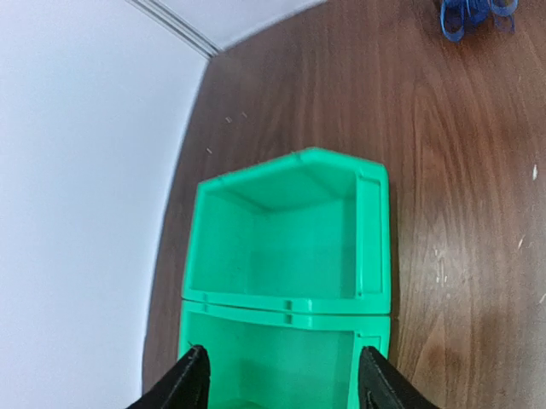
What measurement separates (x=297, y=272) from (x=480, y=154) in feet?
0.681

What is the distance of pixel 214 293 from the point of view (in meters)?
0.233

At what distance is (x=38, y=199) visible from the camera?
328 mm

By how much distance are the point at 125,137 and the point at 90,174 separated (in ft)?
0.319

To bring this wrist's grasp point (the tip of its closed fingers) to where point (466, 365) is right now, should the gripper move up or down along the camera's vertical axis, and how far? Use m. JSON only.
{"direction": "down", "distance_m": 0.065}

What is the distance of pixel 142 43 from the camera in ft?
1.550

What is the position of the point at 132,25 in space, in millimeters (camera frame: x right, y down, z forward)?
(-304, -385, 451)

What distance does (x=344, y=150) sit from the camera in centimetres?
29.3

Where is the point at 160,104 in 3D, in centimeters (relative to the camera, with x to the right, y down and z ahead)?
(-23.9, -21.7, 51.4)

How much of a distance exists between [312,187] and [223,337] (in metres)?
0.178

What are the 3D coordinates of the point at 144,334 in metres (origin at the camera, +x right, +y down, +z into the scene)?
(-0.236, 0.212, 0.431)

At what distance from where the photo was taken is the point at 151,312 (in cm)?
42.7

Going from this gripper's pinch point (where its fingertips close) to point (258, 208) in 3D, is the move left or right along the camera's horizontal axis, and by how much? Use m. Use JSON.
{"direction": "left", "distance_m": 0.026}

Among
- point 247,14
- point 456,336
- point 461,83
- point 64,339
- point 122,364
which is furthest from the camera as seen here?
point 247,14

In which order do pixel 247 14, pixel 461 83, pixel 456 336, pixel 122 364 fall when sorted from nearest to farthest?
pixel 456 336 < pixel 461 83 < pixel 122 364 < pixel 247 14

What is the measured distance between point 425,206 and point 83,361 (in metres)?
0.527

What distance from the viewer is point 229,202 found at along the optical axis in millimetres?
307

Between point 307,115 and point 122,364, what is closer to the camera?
point 307,115

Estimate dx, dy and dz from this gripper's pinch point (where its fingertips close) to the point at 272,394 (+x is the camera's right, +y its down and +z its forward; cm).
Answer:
(-0.9, 13.3, 16.2)

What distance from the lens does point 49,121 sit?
33.9cm

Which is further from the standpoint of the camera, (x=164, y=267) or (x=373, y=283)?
(x=164, y=267)

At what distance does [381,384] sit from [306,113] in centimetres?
32.2

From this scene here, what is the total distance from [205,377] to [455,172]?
24.0 cm

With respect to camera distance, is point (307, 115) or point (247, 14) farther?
point (247, 14)

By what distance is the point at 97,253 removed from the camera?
0.402 metres

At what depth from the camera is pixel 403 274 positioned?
0.222 metres

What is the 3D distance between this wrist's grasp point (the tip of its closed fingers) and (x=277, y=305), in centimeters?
10.1
